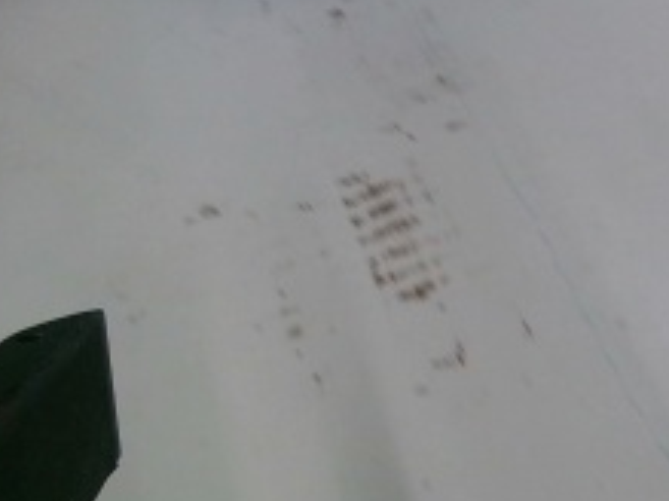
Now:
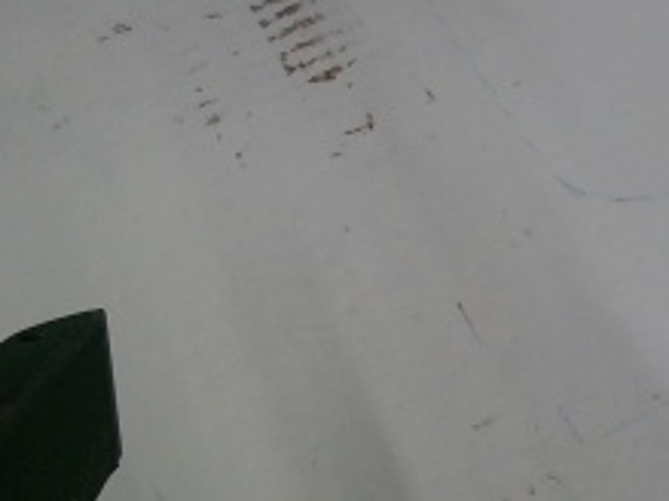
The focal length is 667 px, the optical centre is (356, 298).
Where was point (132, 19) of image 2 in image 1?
[221, 202]
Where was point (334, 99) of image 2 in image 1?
[423, 321]
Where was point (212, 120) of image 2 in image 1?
[292, 333]
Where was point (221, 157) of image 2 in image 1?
[298, 378]
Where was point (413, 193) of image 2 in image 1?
[501, 450]
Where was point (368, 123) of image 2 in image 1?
[458, 356]
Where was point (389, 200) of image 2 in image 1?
[474, 454]
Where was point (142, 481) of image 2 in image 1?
out of view
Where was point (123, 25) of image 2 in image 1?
[212, 208]
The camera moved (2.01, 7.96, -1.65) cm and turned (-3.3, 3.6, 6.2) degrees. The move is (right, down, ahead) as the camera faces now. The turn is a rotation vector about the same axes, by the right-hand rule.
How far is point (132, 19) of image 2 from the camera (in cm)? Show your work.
Match in image 1: (221, 202)
Lens distortion: small
Corrected for the turn = (221, 202) rotated by (3.3, -3.6, -6.2) degrees = (163, 179)
Parallax in y = 179 - 19 = 160 px
Pixels from centre = 179 - 298 = -119 px
Depth = (focal length * move down - pixels from centre * move ahead) / parallax = (667 * 7.96 - (-119) * (-1.65)) / 160 = (5309.32 - 196.35) / 160 = 5112.97 / 160 = 32.0 cm
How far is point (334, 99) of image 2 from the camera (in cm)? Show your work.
Match in image 1: (423, 321)
Lens distortion: small
Corrected for the turn = (423, 321) rotated by (3.3, -3.6, -6.2) degrees = (381, 278)
Parallax in y = 278 - 99 = 179 px
Pixels from centre = 278 - 298 = -20 px
Depth = (focal length * move down - pixels from centre * move ahead) / parallax = (667 * 7.96 - (-20) * (-1.65)) / 179 = (5309.32 - 33) / 179 = 5276.32 / 179 = 29.5 cm
